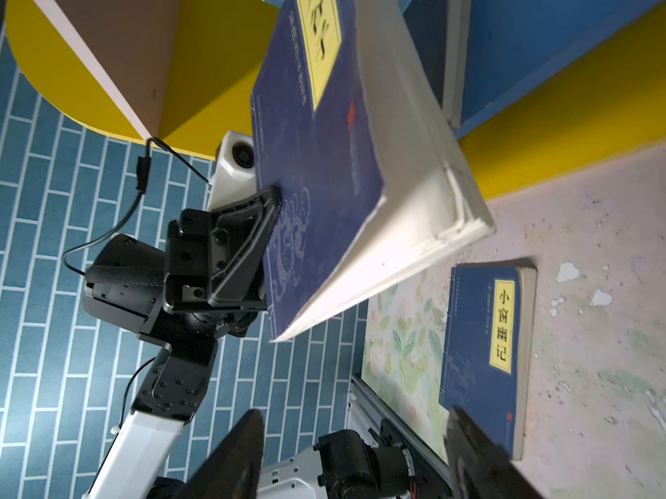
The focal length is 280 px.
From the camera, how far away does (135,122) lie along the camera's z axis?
0.929 ft

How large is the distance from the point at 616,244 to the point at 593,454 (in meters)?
0.163

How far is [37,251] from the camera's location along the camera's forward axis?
59.1cm

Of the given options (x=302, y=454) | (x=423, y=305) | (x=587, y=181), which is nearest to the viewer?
(x=587, y=181)

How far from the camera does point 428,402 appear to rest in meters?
0.422

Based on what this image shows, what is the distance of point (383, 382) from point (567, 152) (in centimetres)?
47.9

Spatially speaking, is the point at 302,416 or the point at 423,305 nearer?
the point at 423,305

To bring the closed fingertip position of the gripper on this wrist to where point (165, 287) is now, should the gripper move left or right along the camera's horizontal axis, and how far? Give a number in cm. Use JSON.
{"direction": "left", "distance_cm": 10.7}

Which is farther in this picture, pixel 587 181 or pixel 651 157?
pixel 587 181

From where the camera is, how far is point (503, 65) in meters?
0.181

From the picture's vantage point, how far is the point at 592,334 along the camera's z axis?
0.742ft

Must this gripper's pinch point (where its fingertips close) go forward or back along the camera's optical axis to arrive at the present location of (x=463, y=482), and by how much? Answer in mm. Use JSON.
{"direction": "back", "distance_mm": 30}

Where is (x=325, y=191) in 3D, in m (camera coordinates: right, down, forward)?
(-0.002, -0.020, 0.106)

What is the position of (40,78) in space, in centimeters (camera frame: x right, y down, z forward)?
(-28.7, -15.7, 30.3)

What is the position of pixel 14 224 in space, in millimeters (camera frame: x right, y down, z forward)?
(-613, -45, 586)

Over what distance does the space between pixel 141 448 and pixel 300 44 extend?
1.121ft

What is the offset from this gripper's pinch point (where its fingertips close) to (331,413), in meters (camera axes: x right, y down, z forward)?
(-0.005, 0.348, 0.629)

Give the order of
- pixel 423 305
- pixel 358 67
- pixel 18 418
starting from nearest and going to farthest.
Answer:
1. pixel 358 67
2. pixel 423 305
3. pixel 18 418

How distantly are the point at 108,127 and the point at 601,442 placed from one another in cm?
53.5

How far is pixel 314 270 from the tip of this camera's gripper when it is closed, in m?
0.050

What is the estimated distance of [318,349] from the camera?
722 millimetres

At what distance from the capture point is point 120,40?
231 mm

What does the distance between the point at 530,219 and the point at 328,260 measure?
11.86 inches

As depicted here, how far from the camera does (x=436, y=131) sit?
0.268 ft

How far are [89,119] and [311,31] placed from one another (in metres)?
0.301

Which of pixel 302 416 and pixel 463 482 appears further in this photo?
pixel 302 416

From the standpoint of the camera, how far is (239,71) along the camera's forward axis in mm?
359
